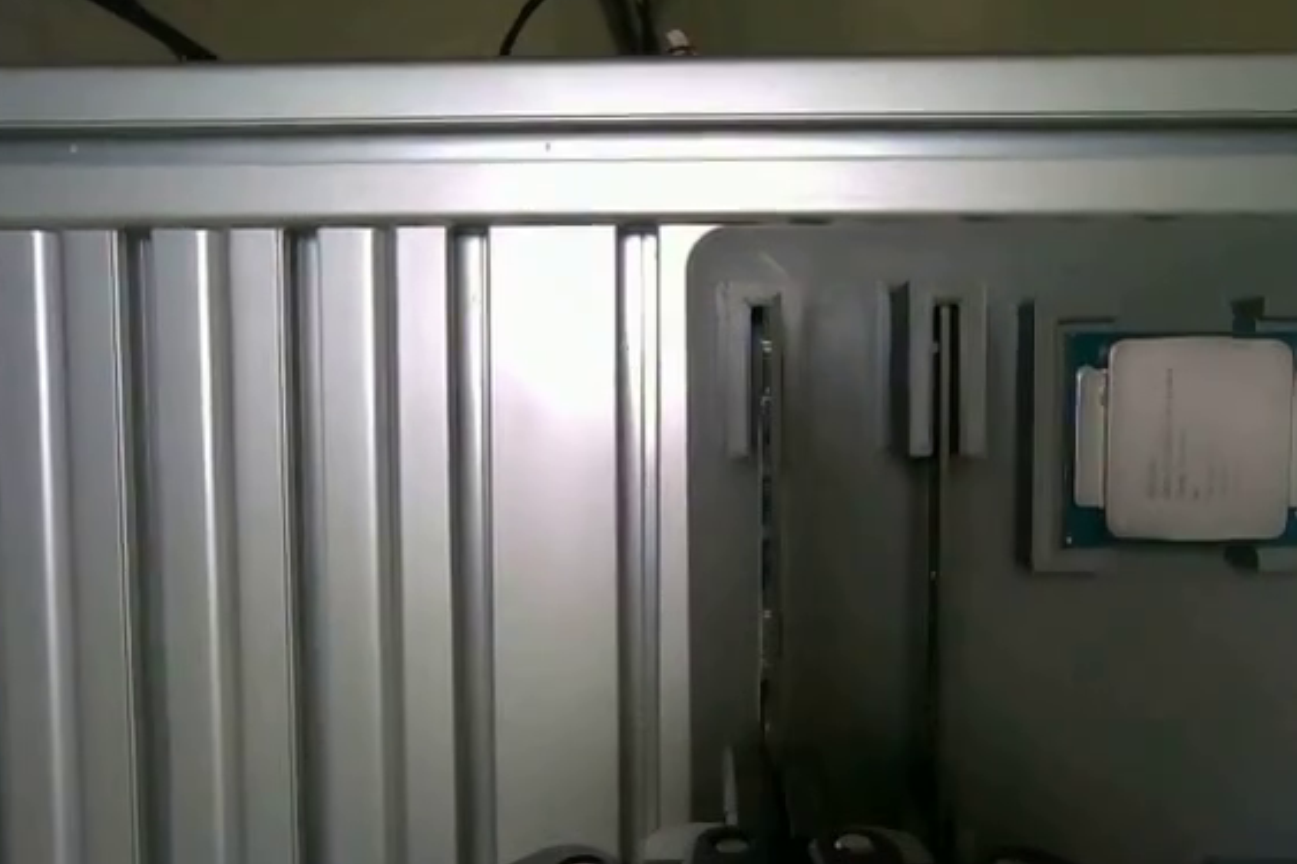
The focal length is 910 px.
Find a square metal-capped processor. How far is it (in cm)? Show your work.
Location: (1196, 402)
Edge pixels: (1200, 337), (1200, 540)
Size in pixels = 540 − 337 = 203 px
Actual size ≈ 4.2 cm
Distance = focal length × actual size / size in pixels = 910 × 4.2 / 203 = 18.8 cm
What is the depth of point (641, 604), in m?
0.215
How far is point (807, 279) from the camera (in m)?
0.199
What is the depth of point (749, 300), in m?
0.179
